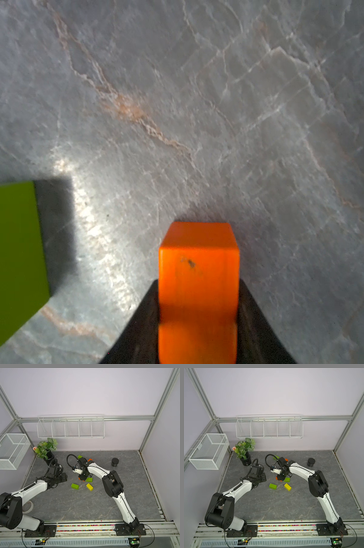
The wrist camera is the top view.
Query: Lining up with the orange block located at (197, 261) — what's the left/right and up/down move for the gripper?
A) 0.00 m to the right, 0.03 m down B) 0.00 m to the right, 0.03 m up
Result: B
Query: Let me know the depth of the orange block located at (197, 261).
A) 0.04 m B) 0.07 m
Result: B
